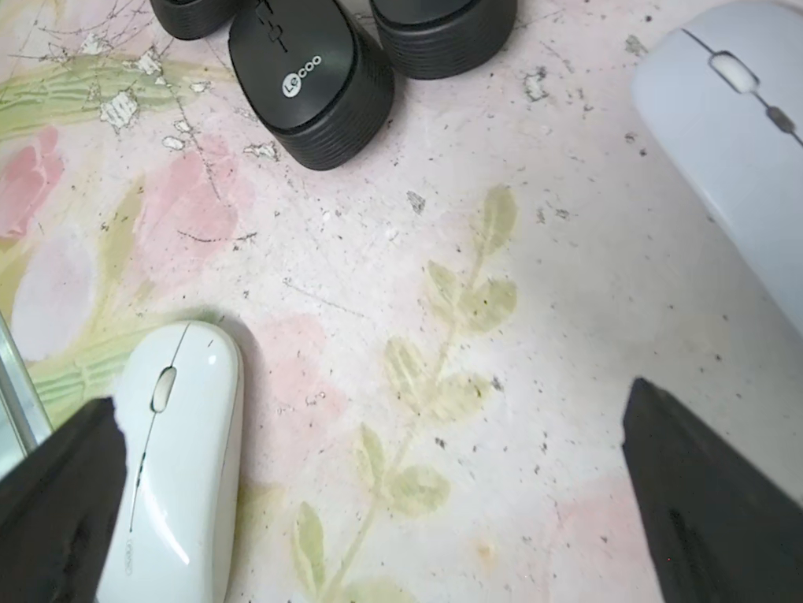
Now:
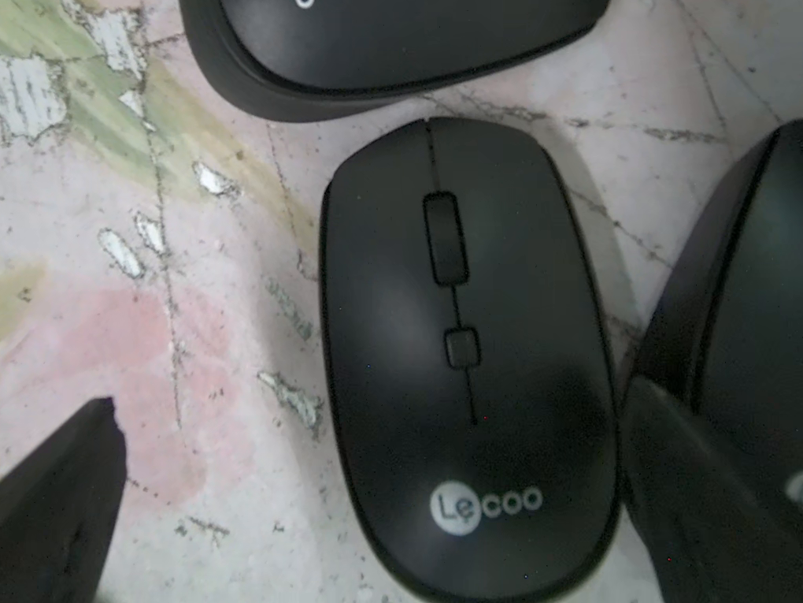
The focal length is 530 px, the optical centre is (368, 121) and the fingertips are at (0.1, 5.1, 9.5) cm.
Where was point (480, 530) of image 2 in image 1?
[301, 86]
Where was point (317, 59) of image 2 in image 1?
out of view
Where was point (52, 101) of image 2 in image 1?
[130, 104]
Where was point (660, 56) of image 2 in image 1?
out of view
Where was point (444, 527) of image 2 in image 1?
[289, 96]
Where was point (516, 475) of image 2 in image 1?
[308, 58]
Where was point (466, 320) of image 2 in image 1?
[277, 27]
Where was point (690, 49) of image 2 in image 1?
out of view
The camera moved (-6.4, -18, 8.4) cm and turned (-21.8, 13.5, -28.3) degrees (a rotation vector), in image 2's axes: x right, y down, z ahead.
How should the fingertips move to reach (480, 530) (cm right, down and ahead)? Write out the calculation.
Same point in image 1: (301, 86)
Lens distortion: small
Corrected for the turn = (301, 86) rotated by (21.8, -13.5, 28.3) degrees = (241, -202)
Disparity in y = -202 - 530 = -732 px
Pixels from centre = -202 - 121 = -323 px
Depth = (focal length × move down - pixels from centre × move ahead) / disparity = (530 × (-18) - (-323) × 8.4) / (-732) = (-9540 - (-2713.2)) / (-732) = -6826.8 / (-732) = 9.3 cm
Right of the camera ≈ 2.0 cm
Down from the camera ≈ 6.7 cm
From the fingertips = (right, down, depth) - fingertips = (2.0, 6.7, 9.3) - (0.1, 5.1, 9.5) = (1.9, 1.6, -0.2) cm
Would closing now pinch that exact spot? maybe
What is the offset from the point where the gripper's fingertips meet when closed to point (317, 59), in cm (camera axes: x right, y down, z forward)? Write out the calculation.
Same point in image 1: out of view, so can't triangulate
Estimated depth ≈ 10.4 cm
Right of the camera = (x - centre x) × depth / focal length = (317 - 368) × 10.4 / 530 = -1.0 cm
Down from the camera = (y - centre y) × depth / focal length = (59 - 121) × 10.4 / 530 = -1.2 cm
From the fingertips = (right, down, depth) - fingertips = (-1.0, -1.2, 10.4) - (0.1, 5.1, 9.5) = (-1.1, -6.3, 0.9) cm
Would closing now pinch that exact spot? no
